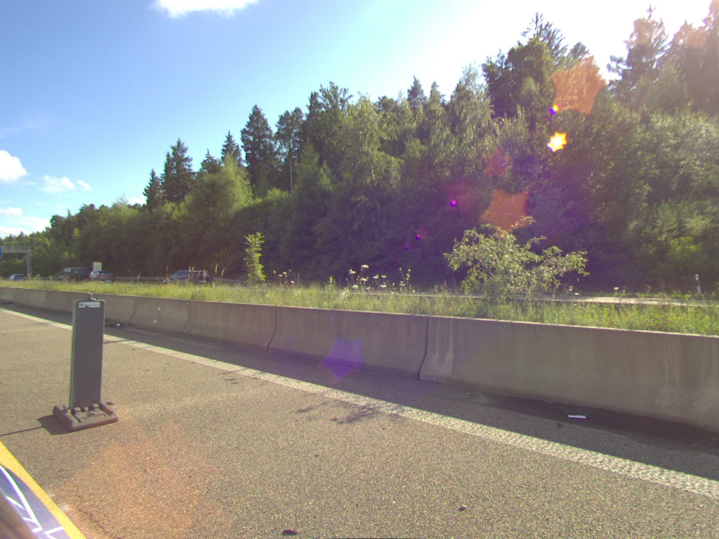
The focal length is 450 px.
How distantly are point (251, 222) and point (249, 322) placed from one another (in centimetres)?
4390

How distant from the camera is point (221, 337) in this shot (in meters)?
9.53

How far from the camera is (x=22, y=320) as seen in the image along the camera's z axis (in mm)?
15720

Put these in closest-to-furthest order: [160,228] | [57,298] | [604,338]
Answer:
[604,338] → [57,298] → [160,228]

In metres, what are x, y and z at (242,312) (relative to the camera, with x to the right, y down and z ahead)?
(-2.41, 0.86, 9.34)

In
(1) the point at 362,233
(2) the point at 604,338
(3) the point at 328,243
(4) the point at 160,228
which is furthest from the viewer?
(4) the point at 160,228

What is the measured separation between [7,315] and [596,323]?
2088 cm

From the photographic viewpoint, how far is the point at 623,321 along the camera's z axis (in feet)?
15.8

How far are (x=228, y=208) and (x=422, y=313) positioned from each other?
50.0m

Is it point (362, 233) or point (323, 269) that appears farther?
point (323, 269)

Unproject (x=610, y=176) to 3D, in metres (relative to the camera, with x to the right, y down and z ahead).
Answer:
(14.85, -5.32, 25.96)

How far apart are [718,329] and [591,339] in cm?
110

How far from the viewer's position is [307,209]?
43118 mm

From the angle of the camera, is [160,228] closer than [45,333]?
No

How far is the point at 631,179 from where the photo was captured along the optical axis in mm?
24374

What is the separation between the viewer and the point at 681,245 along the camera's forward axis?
21.8 meters

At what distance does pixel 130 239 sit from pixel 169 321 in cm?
6557

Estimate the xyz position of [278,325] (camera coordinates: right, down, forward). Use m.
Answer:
(-1.51, 1.01, 8.42)

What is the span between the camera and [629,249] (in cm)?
2458

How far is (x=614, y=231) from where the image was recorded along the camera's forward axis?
25.2 metres

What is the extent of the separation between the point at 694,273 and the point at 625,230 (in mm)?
4457

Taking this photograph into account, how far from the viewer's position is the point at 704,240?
893 inches

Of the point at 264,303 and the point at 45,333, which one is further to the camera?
the point at 45,333
